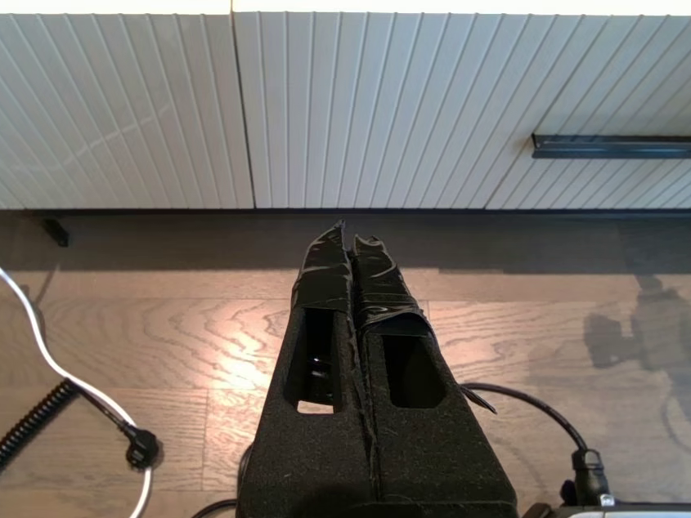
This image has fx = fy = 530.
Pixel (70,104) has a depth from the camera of 50.5 cm.
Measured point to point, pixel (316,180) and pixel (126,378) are 38.9 cm apart.
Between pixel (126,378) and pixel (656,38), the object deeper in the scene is pixel (126,378).
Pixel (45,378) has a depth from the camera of 72.5 cm.
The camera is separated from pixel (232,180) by 64.8 cm.
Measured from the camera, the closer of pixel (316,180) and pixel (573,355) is pixel (316,180).
